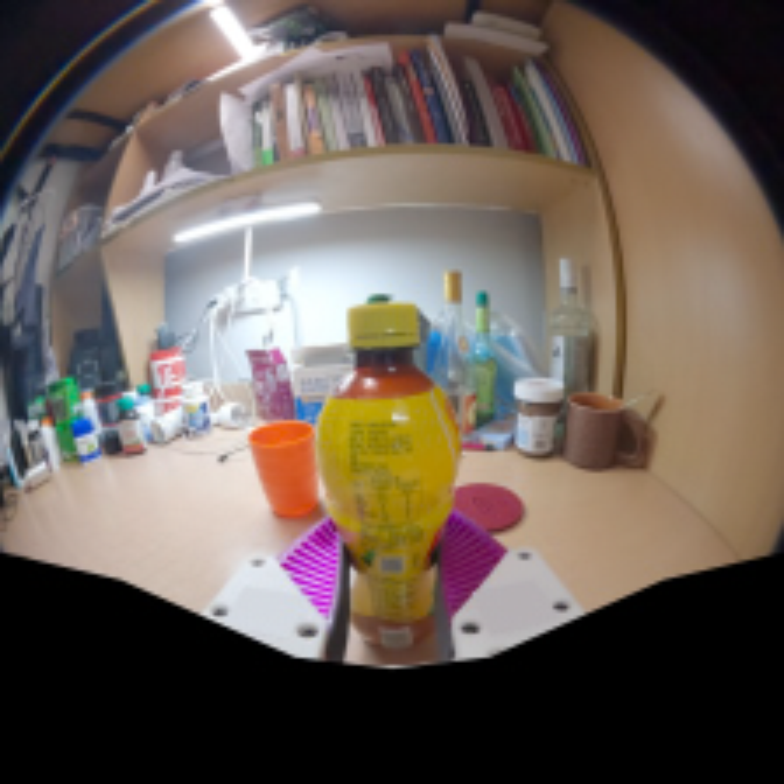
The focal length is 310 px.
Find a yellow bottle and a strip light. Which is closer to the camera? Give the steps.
Yellow bottle: at (386, 442), depth ≈ 8.7 cm
Strip light: at (306, 208), depth ≈ 44.8 cm
Depths: 8.7 < 44.8
Closer to the camera: yellow bottle
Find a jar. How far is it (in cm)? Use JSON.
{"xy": [540, 400], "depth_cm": 40.2}
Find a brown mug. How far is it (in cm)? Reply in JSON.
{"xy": [600, 435], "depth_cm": 34.8}
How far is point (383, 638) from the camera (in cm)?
12.6
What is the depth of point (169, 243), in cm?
52.3
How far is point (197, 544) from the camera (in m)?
0.240
